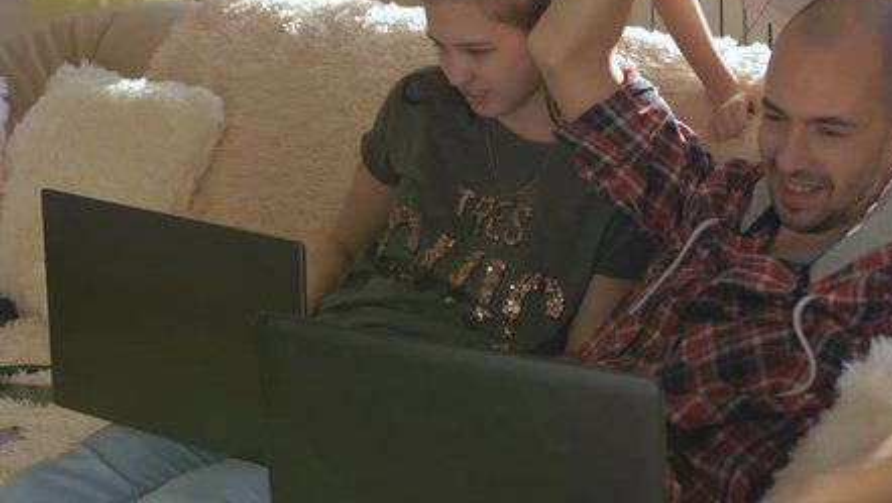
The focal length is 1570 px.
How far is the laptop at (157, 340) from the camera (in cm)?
156.5
